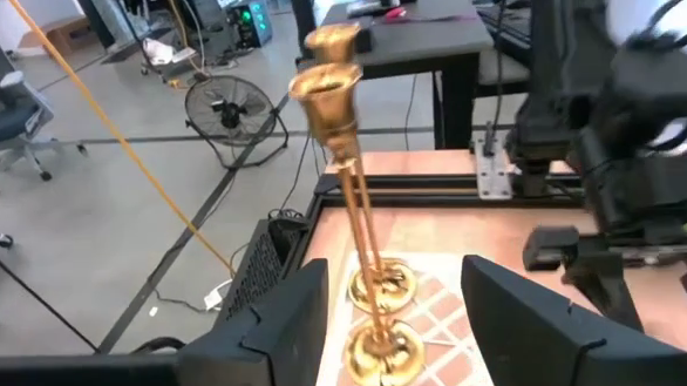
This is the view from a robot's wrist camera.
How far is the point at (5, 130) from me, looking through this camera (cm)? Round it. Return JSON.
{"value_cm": 263}
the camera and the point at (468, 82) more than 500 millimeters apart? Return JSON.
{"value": true}
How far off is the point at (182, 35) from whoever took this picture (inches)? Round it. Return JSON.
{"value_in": 162}
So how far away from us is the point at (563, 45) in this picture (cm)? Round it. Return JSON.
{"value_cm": 40}
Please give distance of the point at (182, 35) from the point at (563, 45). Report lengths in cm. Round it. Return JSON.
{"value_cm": 447}
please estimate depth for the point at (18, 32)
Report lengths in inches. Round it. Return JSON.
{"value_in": 196}
